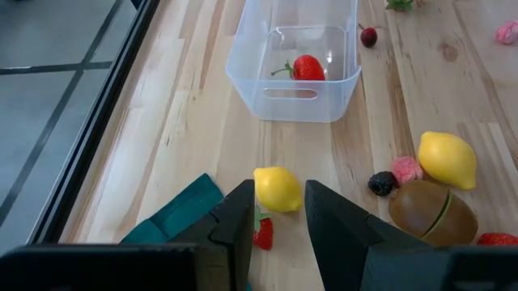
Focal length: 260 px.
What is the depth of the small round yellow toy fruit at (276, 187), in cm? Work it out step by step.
Real size: about 4.5 cm
Opposite edges: (275, 166), (279, 211)
Size in pixels = sqrt((279 - 275)^2 + (211 - 166)^2) = 45 px
Distance = focal length * real size / size in pixels = 260 * 4.5 / 45 = 26.0 cm
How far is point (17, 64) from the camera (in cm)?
209.5
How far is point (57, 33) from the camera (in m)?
2.214
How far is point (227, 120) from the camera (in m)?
0.350
